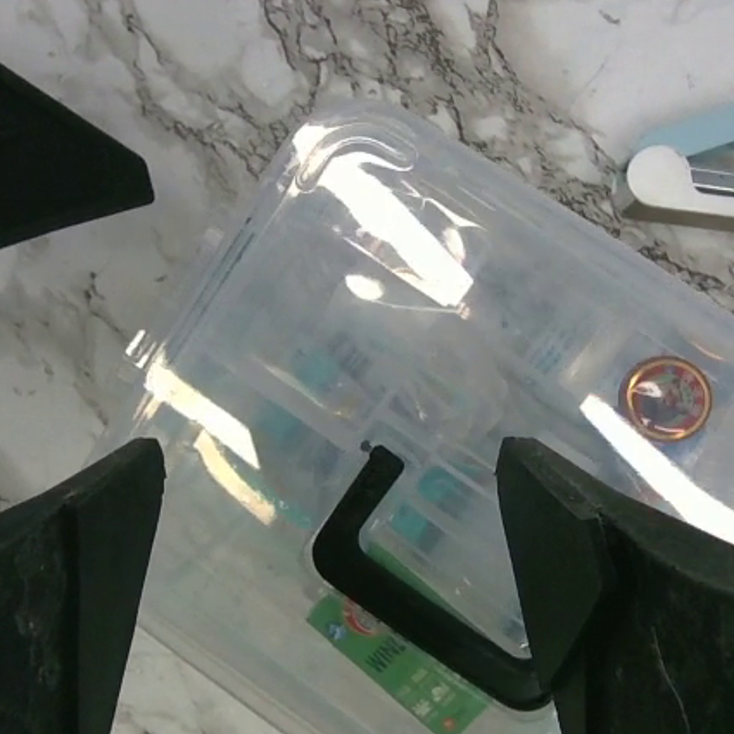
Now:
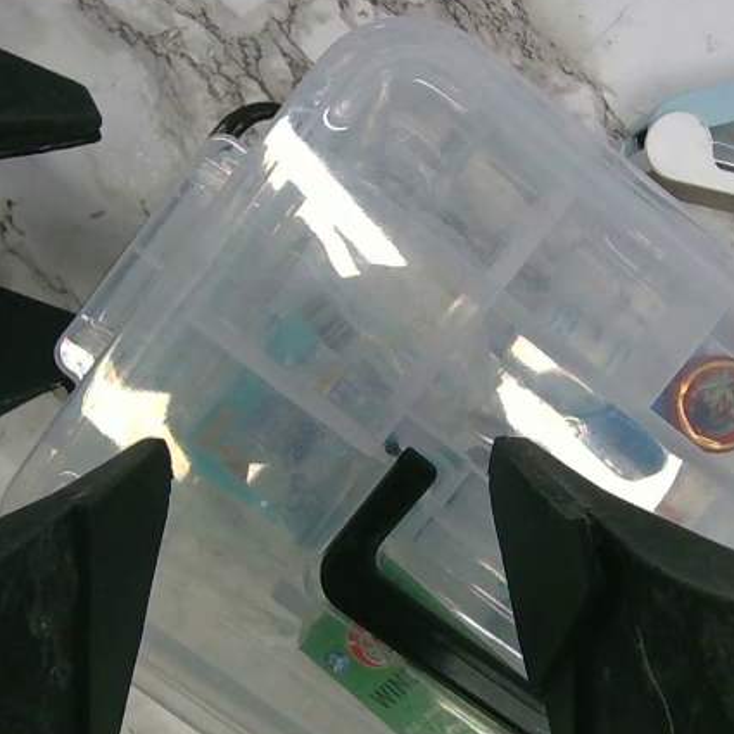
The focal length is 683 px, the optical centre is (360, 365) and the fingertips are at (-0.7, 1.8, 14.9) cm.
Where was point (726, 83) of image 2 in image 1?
[707, 114]
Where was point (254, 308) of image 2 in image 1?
[251, 338]
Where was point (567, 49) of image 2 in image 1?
[555, 100]
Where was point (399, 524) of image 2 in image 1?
[375, 511]
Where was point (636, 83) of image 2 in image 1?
[623, 124]
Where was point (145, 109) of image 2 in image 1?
[197, 189]
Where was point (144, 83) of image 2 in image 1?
[195, 168]
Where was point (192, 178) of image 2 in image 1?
[202, 241]
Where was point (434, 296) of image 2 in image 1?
[396, 320]
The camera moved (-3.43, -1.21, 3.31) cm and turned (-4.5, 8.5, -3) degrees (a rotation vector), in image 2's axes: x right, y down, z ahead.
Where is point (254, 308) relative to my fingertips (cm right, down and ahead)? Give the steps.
In image 1: (251, 338)
Lens distortion: small
Corrected for the turn = (251, 338) rotated by (4.5, -8.5, 3) degrees = (146, 273)
Shift in x = 146 - 254 = -108 px
Pixels from centre = 146 - 360 = -214 px
Depth = (focal length · move right - pixels from centre · move ahead) / shift = (683 · (-3.43) - (-214) · 3.31) / (-108) = (-2342.69 - (-708.34)) / (-108) = -1634.35 / (-108) = 15.1 cm
Right of the camera = (x - centre x) · depth / focal length = (254 - 360) · 15.1 / 683 = -2.3 cm
Down from the camera = (y - centre y) · depth / focal length = (308 - 365) · 15.1 / 683 = -1.3 cm
From the fingertips = (right, down, depth) - fingertips = (-2.3, -1.3, 15.1) - (-0.7, 1.8, 14.9) = (-1.6, -3.1, 0.2) cm
Between the fingers? no
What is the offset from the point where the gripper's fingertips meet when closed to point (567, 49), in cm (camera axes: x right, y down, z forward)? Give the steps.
In image 1: (555, 100)
Lens distortion: small
Corrected for the turn = (555, 100) rotated by (4.5, -8.5, 3) degrees = (469, 54)
Shift in x = 469 - 567 = -98 px
Pixels from centre = 469 - 360 = 109 px
Depth = (focal length · move right - pixels from centre · move ahead) / shift = (683 · (-3.43) - 109 · 3.31) / (-98) = (-2342.69 - 360.79) / (-98) = -2703.48 / (-98) = 27.6 cm
Right of the camera = (x - centre x) · depth / focal length = (567 - 360) · 27.6 / 683 = 8.4 cm
Down from the camera = (y - centre y) · depth / focal length = (49 - 365) · 27.6 / 683 = -12.8 cm
From the fingertips = (right, down, depth) - fingertips = (8.4, -12.8, 27.6) - (-0.7, 1.8, 14.9) = (9.1, -14.6, 12.7) cm
Between the fingers? no
